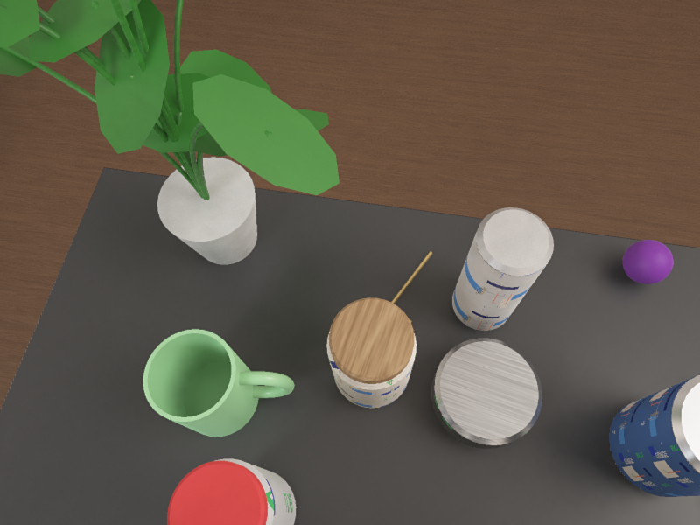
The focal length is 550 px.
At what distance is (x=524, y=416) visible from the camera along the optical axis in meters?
0.423

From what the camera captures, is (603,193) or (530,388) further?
(603,193)

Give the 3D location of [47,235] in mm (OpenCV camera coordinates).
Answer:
(-730, -64, 1321)

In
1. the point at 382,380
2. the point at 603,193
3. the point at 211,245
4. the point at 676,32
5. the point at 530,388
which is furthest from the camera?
the point at 676,32

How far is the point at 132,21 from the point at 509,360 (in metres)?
0.360

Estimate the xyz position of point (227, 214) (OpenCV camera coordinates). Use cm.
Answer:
(-10.3, -4.0, 46.0)

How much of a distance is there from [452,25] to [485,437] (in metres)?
1.405

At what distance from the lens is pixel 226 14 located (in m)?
1.605

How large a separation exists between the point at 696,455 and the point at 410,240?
0.283m

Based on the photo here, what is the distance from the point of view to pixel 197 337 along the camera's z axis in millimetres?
415

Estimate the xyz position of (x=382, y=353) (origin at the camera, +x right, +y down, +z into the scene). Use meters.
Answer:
(0.023, 0.063, 0.379)

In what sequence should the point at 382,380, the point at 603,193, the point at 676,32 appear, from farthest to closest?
the point at 676,32 → the point at 603,193 → the point at 382,380

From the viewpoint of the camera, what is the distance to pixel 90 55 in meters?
0.334

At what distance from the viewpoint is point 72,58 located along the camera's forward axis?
1556mm

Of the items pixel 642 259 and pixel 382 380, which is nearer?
pixel 382 380

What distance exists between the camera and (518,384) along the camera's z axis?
1.422 feet

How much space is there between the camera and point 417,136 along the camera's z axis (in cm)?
140.0

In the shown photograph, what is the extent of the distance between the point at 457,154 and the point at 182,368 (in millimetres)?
1071

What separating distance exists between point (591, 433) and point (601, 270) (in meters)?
0.149

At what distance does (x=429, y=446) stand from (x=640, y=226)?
1.052m

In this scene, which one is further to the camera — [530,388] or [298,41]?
[298,41]

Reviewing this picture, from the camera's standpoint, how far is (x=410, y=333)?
38.4 cm

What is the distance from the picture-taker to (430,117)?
142.4cm
